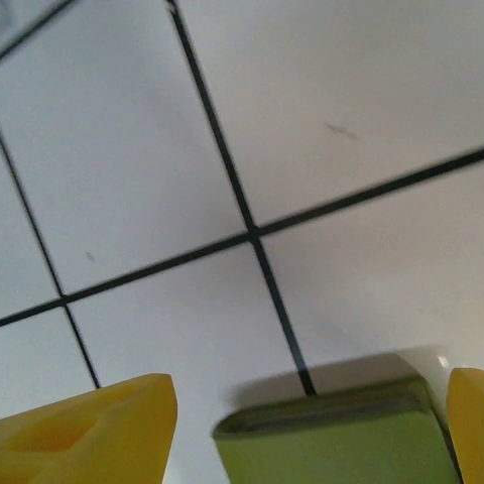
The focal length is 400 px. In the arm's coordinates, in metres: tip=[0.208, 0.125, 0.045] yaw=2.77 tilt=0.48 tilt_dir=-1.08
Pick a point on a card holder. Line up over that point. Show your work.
Card holder: pixel (331, 439)
Spot straight below the gripper: (350, 337)
Offset right in the image: about -0.001 m
Offset up in the image: about -0.025 m
Image right, in the arm's axes = (cos(yaw), sin(yaw)) = (cos(2.77), sin(2.77)) = (-0.932, 0.363)
Image up, in the arm's axes = (-sin(yaw), cos(yaw)) = (-0.363, -0.932)
Move = offset right * image right + offset up * image up = -0.001 * (-0.932, 0.363) + (-0.025) * (-0.363, -0.932) = (0.010, 0.023) m
Goal = tip + move = (0.208, 0.125) + (0.010, 0.023) = (0.218, 0.148) m
Length of the move = sqrt(0.010^2 + 0.023^2) = 0.025 m
Lined up before moving (within 0.02 m)? 0.025 >= 0.02, so no
